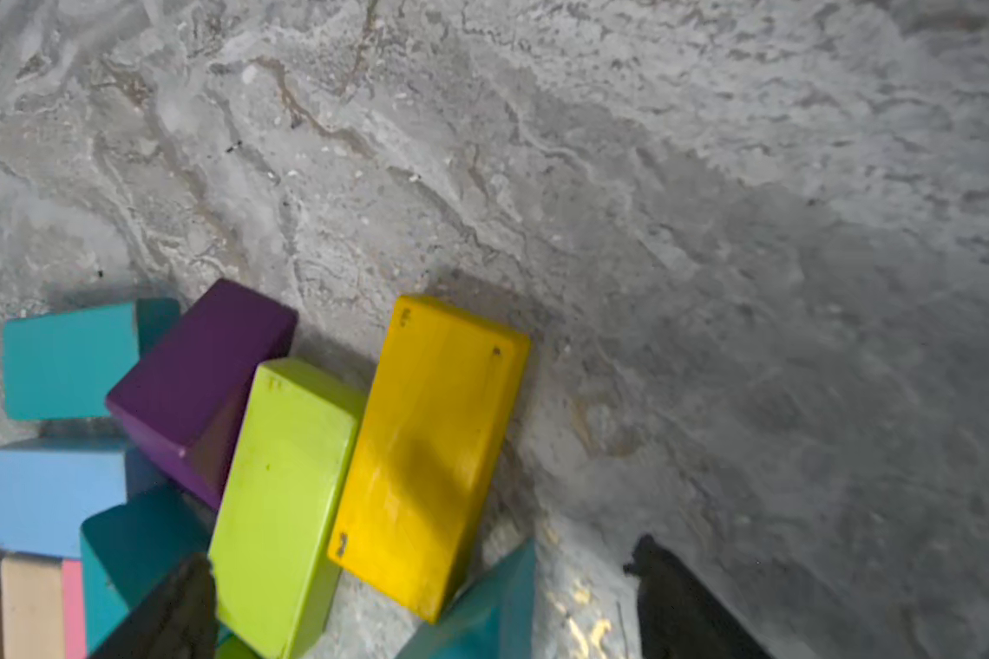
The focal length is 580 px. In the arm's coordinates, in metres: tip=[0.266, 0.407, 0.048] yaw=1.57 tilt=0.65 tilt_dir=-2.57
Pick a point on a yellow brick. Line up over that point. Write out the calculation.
Yellow brick: at (435, 449)
Going straight down, the gripper lands at: (485, 527)
Offset right in the image ≈ -0.009 m
Offset up in the image ≈ 0.015 m
Image right, in the arm's axes = (cos(yaw), sin(yaw)) = (cos(1.57), sin(1.57)) = (0.001, 1.000)
Image up, in the arm's axes = (-sin(yaw), cos(yaw)) = (-1.000, 0.001)
Move = offset right × image right + offset up × image up = -0.009 × (0.001, 1.000) + 0.015 × (-1.000, 0.001) = (-0.015, -0.009) m
Target = tip + move = (0.266, 0.407) + (-0.015, -0.009) = (0.251, 0.398) m
Length of the move = √((-0.015)² + (-0.009)²) = 0.017 m
Lined up already (within 0.02 m)? 0.017 < 0.02, so yes
